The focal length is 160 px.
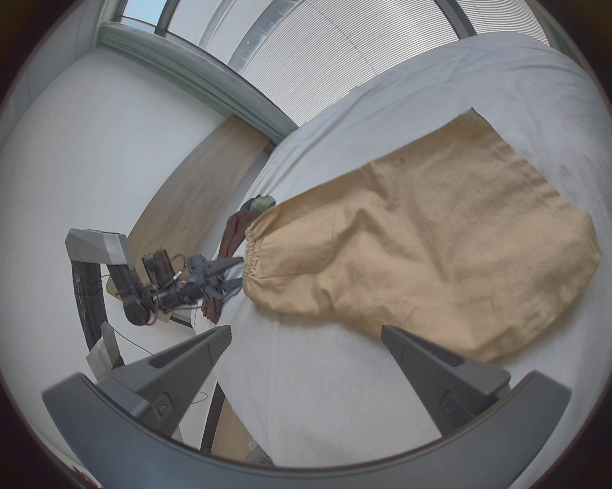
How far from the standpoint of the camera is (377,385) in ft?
0.386

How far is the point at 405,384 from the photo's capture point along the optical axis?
4.01 inches

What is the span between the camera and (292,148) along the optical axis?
808mm

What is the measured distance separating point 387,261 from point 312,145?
1.875 feet

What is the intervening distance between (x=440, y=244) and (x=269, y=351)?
0.277 metres

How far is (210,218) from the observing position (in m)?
0.906

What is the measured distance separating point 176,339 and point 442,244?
112.2 cm

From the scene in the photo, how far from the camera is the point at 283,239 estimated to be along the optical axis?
0.876ft

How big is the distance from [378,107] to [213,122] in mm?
1287

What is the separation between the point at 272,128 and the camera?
1.151 m

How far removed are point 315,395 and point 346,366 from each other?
0.055m

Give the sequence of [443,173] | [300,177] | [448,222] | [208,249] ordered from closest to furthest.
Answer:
[448,222] → [443,173] → [300,177] → [208,249]

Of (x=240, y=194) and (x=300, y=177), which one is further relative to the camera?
(x=240, y=194)

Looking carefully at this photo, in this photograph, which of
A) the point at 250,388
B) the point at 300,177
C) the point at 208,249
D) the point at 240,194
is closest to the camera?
the point at 250,388

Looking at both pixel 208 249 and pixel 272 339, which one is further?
pixel 208 249

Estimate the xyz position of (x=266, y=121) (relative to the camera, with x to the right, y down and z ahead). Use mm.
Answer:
(-305, -962, 1091)

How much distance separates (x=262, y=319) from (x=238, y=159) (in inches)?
45.50

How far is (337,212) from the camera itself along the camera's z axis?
24.6cm

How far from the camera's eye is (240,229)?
56.6cm

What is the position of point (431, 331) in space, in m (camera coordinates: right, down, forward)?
(0.109, 0.075, 0.111)

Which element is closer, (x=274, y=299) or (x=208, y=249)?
(x=274, y=299)

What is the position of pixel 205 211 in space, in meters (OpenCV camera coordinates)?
(-0.601, -0.201, 0.890)

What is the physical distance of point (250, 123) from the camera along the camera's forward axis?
1.117 meters
